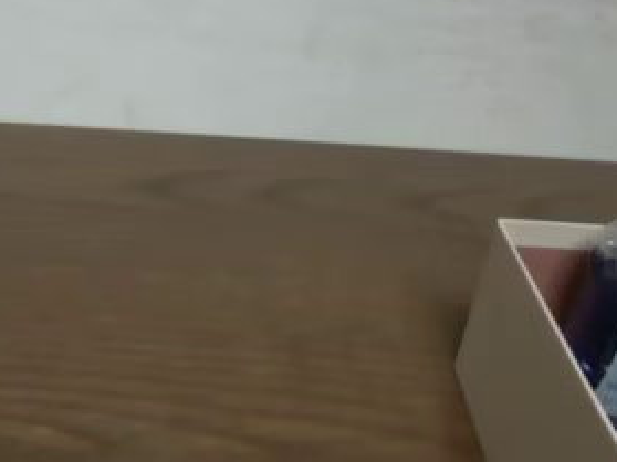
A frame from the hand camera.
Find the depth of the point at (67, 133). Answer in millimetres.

582

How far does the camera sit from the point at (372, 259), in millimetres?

470

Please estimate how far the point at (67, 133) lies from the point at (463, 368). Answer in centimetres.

37.9

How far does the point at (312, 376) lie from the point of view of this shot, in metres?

0.364

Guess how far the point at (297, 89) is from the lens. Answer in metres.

0.597

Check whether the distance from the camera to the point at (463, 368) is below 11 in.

No.

